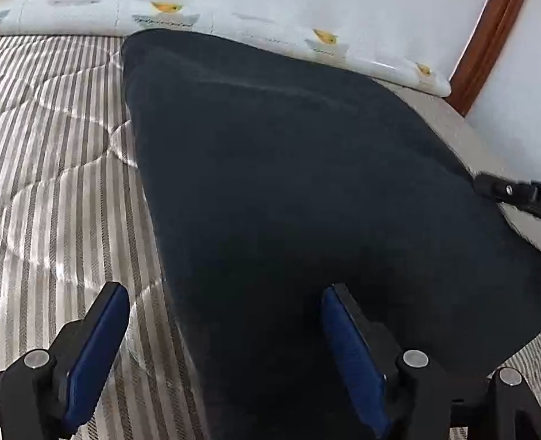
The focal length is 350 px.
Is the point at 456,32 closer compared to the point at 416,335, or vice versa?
the point at 416,335

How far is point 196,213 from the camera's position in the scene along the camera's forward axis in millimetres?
170

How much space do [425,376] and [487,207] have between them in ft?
0.76

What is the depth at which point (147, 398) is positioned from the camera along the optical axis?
0.14 meters

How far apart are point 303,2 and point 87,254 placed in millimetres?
482

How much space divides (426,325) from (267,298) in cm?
8.2

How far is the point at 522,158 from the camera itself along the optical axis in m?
0.63

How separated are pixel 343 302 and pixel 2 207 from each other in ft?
0.66

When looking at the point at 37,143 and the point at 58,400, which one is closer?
the point at 58,400

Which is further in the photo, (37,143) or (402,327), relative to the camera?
(37,143)

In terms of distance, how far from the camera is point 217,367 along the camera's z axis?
0.407ft

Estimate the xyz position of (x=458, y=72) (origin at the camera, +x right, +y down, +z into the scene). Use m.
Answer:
(0.456, -0.333, 0.699)

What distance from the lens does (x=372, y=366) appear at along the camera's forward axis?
80 mm

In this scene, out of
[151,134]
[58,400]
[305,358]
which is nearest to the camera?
[58,400]

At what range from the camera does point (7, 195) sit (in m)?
0.18

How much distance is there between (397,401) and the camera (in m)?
0.07

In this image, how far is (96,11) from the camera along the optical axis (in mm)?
332

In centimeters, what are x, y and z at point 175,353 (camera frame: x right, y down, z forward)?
(-4.6, 6.7, 16.3)

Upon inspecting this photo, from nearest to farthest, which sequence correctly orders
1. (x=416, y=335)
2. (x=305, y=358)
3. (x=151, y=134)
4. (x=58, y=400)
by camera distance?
1. (x=58, y=400)
2. (x=305, y=358)
3. (x=416, y=335)
4. (x=151, y=134)

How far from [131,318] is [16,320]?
61mm

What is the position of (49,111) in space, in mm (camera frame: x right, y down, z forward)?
(-183, -90, 243)

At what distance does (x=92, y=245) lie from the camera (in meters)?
0.18

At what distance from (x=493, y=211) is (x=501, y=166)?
0.38 m
